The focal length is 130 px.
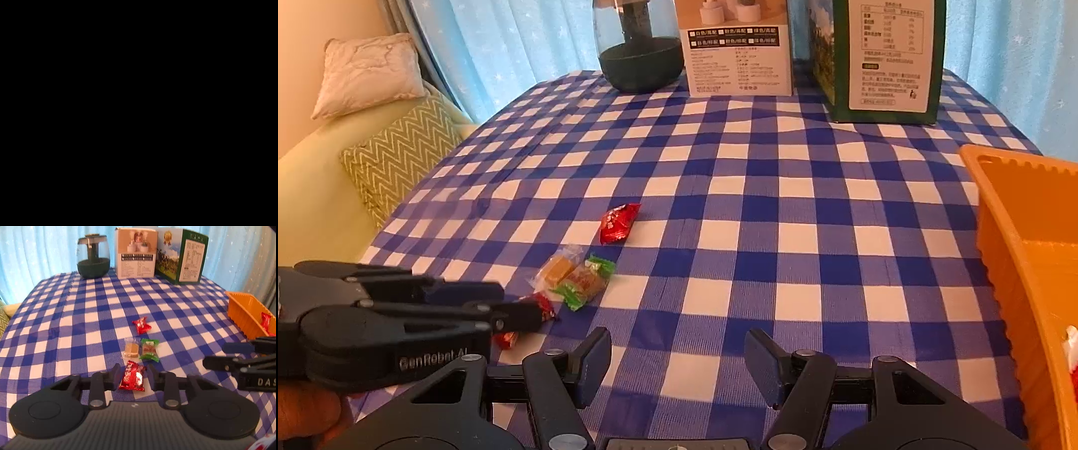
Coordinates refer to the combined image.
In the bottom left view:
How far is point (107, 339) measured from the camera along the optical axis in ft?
0.723

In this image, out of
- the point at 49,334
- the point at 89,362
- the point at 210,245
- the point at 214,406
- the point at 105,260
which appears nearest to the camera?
the point at 214,406

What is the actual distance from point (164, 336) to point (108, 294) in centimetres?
19.1

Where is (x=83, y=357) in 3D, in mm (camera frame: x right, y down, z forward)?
(-80, 36, 191)

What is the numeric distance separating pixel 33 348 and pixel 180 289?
421 millimetres

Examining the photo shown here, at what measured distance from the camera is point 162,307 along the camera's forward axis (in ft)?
0.964

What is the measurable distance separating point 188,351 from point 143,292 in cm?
20.9

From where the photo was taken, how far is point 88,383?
88 millimetres

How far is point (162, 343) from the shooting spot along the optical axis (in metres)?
0.220

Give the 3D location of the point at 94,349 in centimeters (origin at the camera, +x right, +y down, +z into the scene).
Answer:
(-6.5, 2.3, 20.4)

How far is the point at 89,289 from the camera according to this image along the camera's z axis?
1.140ft

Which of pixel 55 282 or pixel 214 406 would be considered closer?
pixel 214 406

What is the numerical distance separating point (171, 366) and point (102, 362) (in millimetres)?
106

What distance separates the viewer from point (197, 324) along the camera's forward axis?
262 mm

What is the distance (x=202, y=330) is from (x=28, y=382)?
1.134 feet

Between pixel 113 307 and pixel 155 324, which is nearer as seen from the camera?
pixel 155 324

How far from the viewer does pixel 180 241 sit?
28.9 centimetres

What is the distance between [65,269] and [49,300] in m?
0.484

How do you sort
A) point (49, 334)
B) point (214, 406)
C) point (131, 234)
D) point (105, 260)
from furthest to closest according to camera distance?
point (105, 260) > point (131, 234) > point (49, 334) > point (214, 406)

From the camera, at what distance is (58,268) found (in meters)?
0.625

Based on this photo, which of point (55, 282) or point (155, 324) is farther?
point (55, 282)

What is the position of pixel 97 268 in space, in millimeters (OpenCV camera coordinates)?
(-127, -227, 387)

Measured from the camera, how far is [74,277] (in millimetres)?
423
